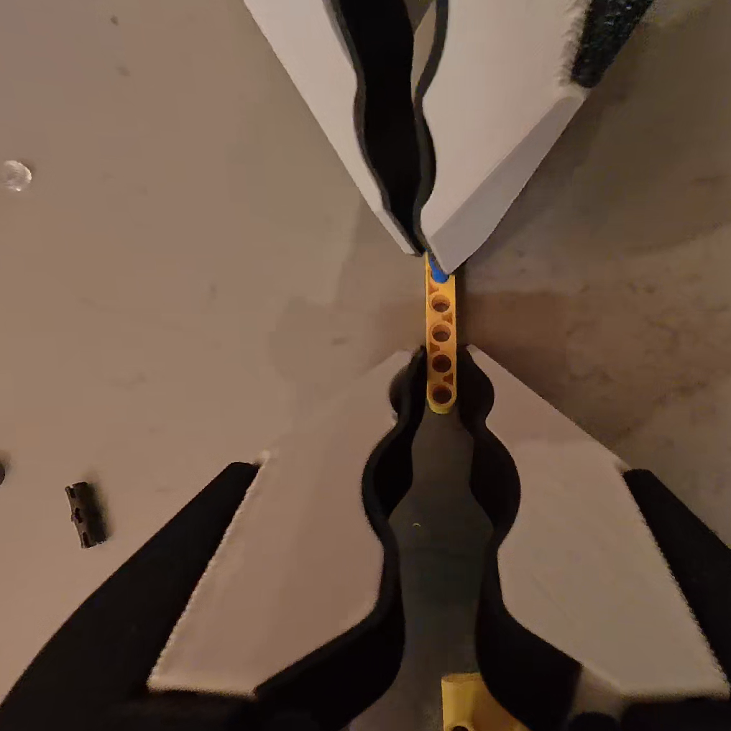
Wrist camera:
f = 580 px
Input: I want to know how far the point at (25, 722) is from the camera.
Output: 6.3 centimetres.
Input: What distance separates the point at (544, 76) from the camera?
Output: 7.9 centimetres.
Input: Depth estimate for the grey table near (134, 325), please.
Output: 16.8 centimetres.
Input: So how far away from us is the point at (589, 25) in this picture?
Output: 7.1 centimetres.
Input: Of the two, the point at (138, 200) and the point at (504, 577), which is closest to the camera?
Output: The point at (504, 577).
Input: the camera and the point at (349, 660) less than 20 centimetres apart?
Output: Yes.
